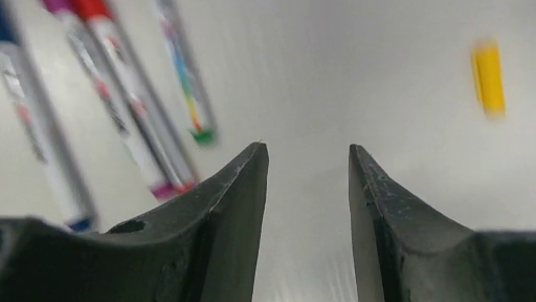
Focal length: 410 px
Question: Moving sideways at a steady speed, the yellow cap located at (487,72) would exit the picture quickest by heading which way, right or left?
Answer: right

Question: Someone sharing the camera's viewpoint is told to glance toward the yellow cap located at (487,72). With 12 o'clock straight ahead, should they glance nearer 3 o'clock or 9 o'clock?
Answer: 3 o'clock

